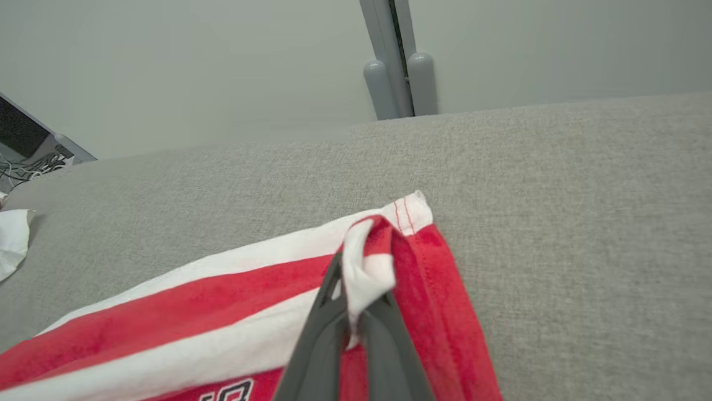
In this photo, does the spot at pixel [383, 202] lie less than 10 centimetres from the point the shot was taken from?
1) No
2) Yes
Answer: 1) No
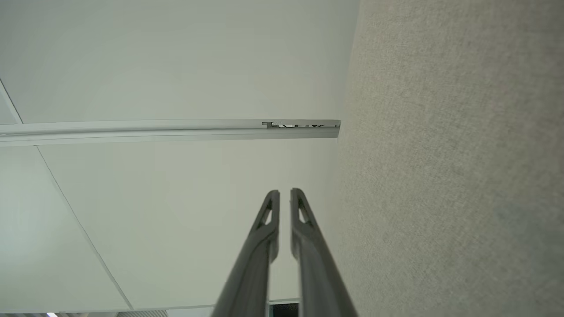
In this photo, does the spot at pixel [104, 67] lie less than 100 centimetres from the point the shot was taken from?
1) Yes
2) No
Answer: 1) Yes
